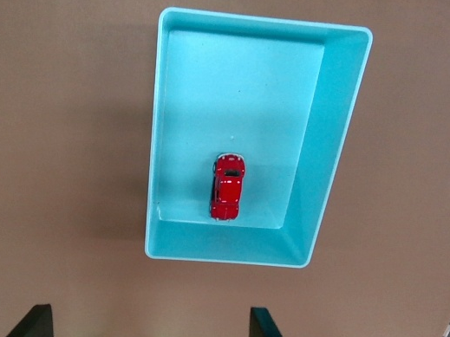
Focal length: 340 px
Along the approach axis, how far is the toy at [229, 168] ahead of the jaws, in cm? Around 35.0 centimeters forward.
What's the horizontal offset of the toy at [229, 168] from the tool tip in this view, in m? From here, 0.094 meters to the right.
